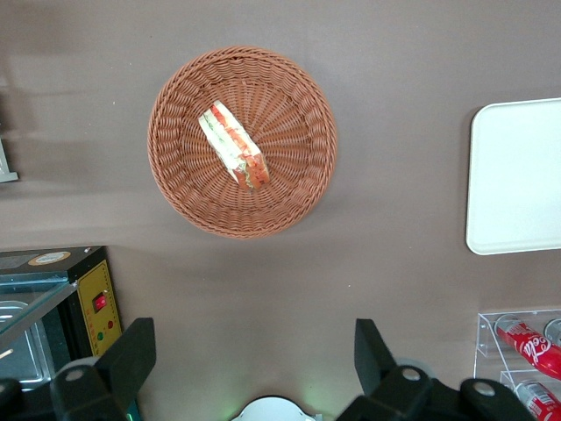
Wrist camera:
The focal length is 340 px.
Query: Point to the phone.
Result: not found
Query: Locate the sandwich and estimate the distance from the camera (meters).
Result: (x=232, y=146), 0.475 m
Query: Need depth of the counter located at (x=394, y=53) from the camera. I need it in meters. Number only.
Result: 0.544
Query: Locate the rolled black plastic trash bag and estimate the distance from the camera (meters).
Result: not in view
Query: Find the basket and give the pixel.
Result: (x=302, y=189)
